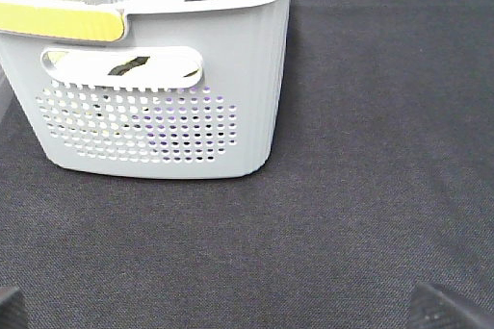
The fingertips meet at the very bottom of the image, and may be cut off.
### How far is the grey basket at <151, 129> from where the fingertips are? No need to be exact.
It's 30 cm.

